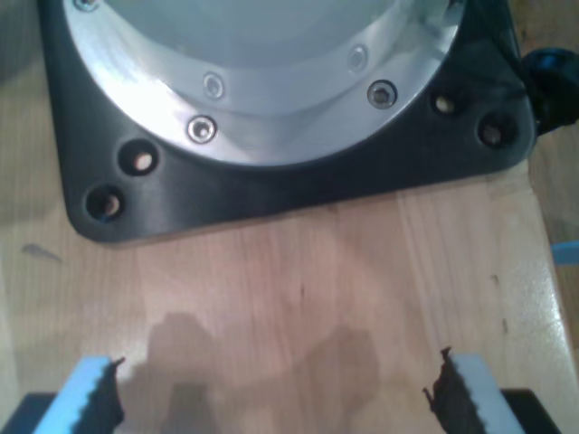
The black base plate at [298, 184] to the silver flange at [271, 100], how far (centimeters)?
3.9 centimeters
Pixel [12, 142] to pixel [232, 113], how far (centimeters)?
8.3 centimeters
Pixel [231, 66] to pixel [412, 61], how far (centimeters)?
5.7 centimeters
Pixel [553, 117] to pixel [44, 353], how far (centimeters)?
17.4 centimeters
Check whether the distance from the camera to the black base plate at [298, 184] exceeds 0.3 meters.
no
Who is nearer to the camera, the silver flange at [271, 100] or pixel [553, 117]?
the silver flange at [271, 100]
